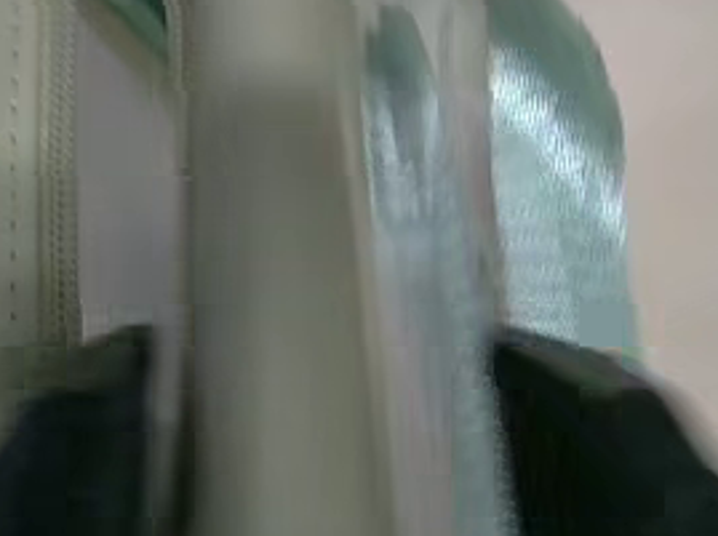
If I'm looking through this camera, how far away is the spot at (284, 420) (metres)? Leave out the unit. 0.086
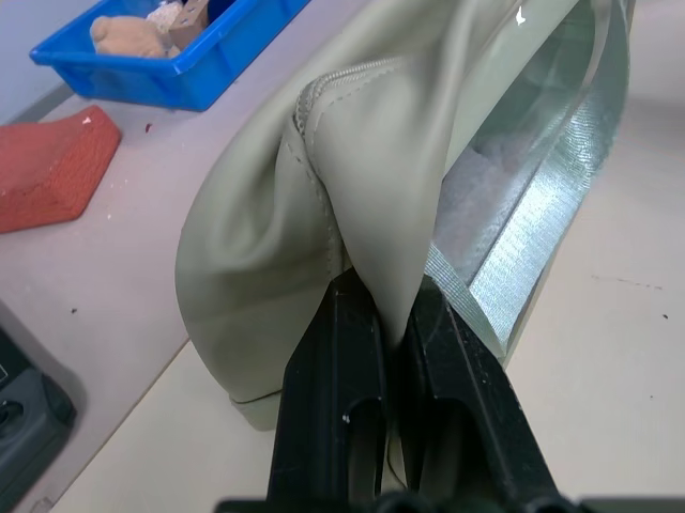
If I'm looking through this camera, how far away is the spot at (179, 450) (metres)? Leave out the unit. 0.218
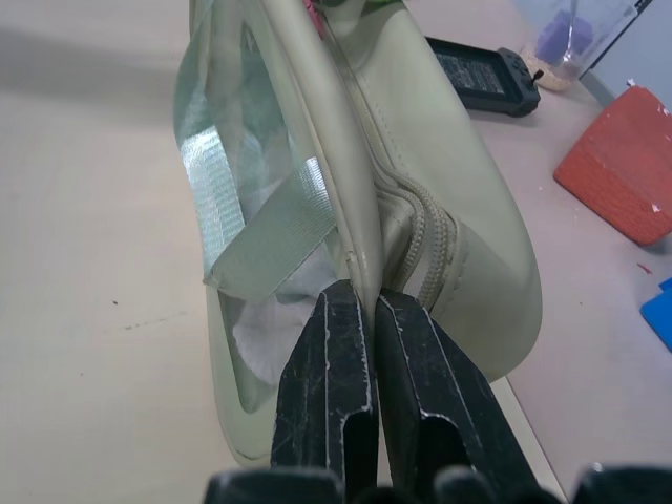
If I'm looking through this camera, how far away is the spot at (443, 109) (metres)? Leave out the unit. 0.138
